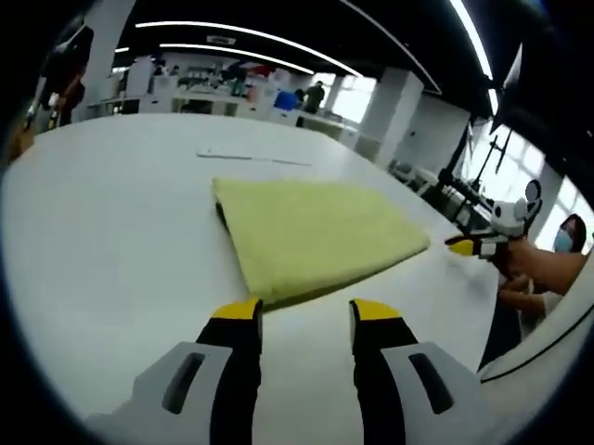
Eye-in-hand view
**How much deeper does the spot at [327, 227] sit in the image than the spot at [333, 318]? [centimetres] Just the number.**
12.0

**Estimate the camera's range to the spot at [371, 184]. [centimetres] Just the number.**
55.3

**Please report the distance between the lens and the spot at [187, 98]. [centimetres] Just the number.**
161.4

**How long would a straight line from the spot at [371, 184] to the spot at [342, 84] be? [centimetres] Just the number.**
570.0

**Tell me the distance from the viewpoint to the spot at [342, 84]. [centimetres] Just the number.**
471.3

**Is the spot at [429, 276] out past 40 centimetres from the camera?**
nope

